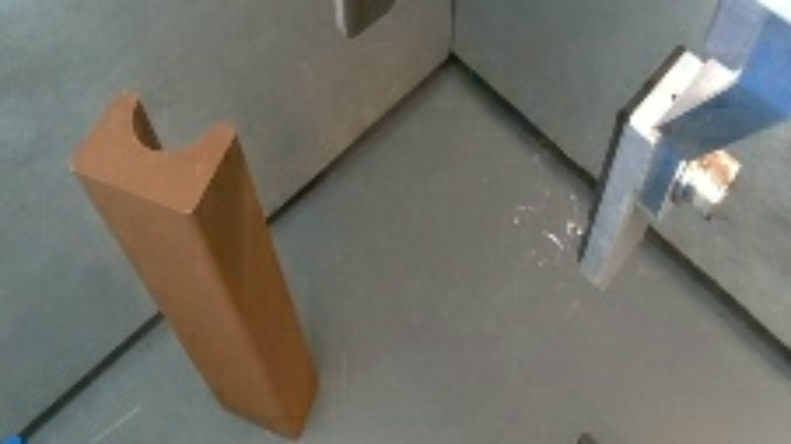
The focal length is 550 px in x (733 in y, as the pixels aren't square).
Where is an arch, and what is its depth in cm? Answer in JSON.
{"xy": [208, 256], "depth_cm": 18.3}
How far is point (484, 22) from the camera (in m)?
0.395
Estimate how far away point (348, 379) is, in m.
0.303
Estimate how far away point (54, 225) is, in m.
0.287
